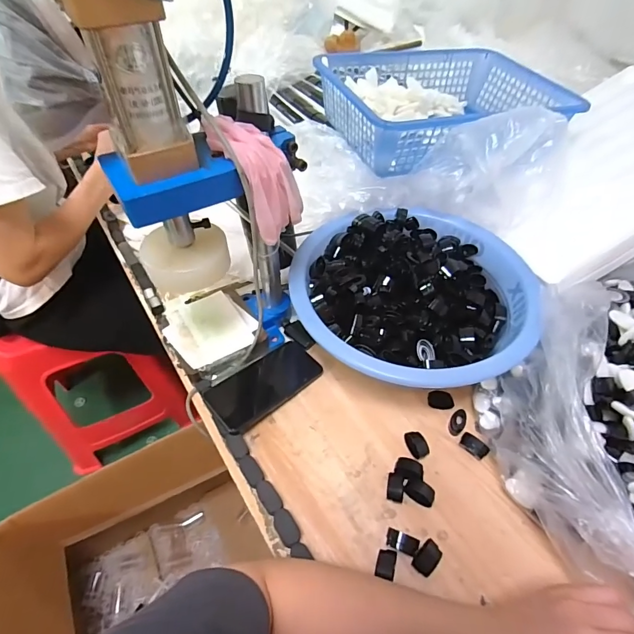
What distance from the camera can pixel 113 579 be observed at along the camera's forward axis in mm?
971

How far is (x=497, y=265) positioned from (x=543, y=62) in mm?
641

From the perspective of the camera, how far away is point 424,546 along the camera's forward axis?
412 millimetres

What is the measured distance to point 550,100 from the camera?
27.02 inches

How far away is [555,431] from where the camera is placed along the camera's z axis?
385 millimetres

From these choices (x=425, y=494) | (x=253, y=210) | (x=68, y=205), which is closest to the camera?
(x=253, y=210)

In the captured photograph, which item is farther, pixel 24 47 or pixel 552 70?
pixel 552 70

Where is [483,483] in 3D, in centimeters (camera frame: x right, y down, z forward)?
(20.3, 20.4, 46.8)

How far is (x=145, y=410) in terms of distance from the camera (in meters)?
1.110

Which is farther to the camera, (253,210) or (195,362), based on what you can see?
(195,362)

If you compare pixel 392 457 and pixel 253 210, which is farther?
pixel 392 457

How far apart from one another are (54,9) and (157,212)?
0.160 metres

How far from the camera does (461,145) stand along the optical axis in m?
0.550

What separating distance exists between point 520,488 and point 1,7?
636mm

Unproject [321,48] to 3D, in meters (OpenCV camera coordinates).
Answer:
(0.014, -0.774, 1.100)

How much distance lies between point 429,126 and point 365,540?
55.7 cm

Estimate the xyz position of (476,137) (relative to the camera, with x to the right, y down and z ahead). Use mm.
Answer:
(221, -250, 530)

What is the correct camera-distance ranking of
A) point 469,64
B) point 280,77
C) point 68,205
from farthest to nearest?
point 280,77, point 469,64, point 68,205

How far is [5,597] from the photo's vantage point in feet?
2.243

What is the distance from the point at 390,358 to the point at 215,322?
273mm

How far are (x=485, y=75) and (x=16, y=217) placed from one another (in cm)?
91.8

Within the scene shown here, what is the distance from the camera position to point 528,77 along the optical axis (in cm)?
72.7

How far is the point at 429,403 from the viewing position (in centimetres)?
52.9
